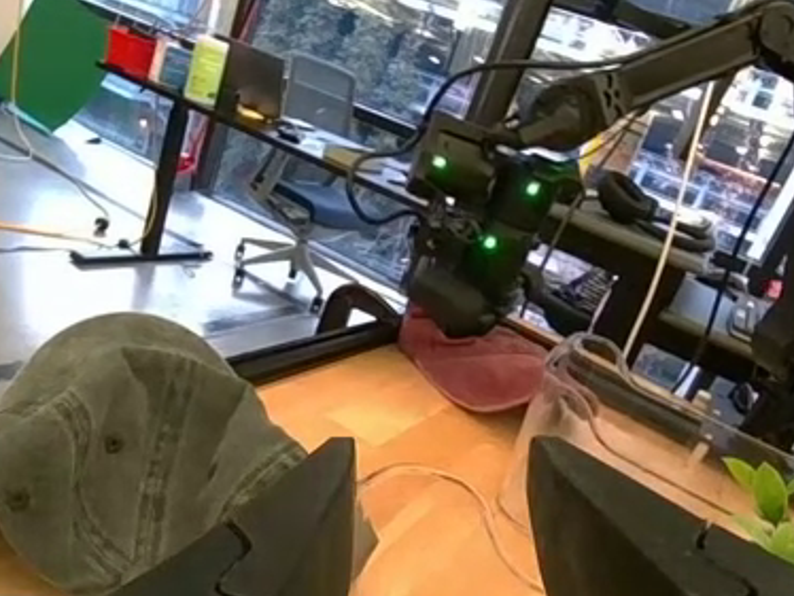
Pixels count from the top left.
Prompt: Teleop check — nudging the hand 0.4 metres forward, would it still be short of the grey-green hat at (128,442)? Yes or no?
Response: No.

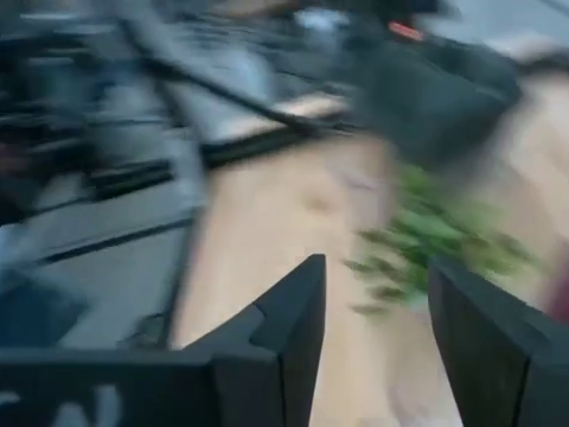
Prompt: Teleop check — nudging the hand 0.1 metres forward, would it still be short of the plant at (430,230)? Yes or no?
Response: Yes.

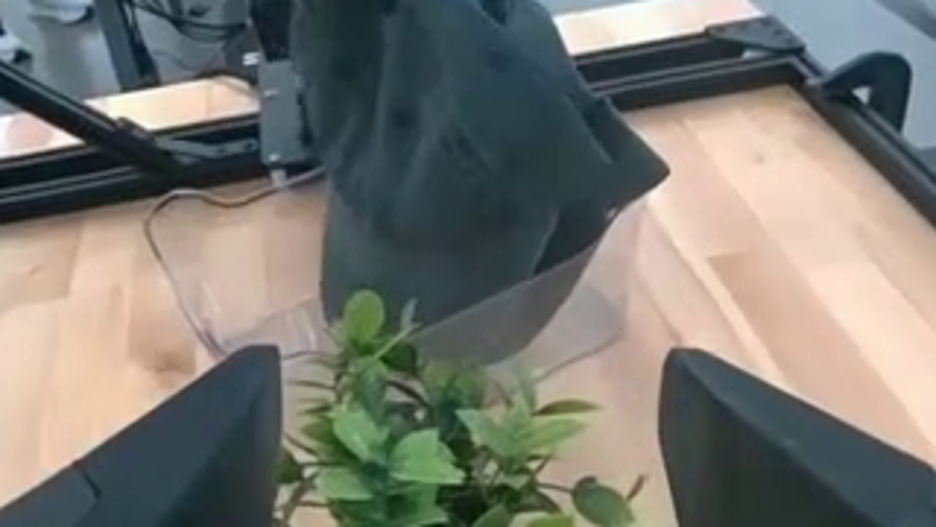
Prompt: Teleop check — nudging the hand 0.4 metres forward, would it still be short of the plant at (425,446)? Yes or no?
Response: No.

